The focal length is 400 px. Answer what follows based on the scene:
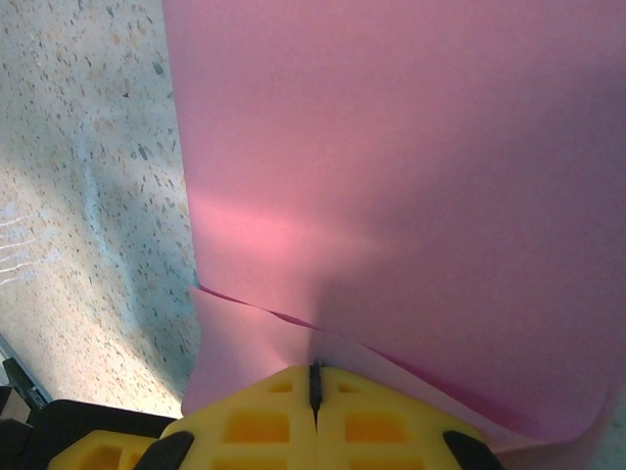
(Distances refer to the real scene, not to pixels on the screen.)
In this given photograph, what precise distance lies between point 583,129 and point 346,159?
35 mm

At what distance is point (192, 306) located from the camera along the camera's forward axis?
0.125 meters

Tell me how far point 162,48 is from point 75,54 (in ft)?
0.167

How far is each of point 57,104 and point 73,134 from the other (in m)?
0.013

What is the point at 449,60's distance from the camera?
0.177ft

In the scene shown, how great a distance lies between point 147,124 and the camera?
0.109 metres

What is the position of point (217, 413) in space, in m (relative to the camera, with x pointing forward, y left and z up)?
(0.069, 0.017, -0.031)

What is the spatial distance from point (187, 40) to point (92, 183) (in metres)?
0.083

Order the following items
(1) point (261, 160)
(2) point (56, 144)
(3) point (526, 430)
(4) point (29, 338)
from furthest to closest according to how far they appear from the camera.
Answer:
(4) point (29, 338) → (2) point (56, 144) → (1) point (261, 160) → (3) point (526, 430)

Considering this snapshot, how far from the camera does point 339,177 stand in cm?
7.3

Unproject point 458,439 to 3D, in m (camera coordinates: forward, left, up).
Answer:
(0.060, -0.022, -0.031)

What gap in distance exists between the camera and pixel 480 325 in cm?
6.4

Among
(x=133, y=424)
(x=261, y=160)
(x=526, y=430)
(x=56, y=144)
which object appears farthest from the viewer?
(x=56, y=144)

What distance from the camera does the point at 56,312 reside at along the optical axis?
0.805ft

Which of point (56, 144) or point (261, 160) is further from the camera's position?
point (56, 144)

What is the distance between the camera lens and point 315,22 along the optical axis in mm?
66

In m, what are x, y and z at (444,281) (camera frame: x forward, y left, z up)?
(0.066, -0.022, -0.008)

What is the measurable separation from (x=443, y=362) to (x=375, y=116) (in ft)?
0.146

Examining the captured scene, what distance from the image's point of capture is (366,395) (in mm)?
75

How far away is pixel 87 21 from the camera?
0.371 ft

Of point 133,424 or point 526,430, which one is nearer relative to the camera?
point 526,430

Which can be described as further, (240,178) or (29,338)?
(29,338)
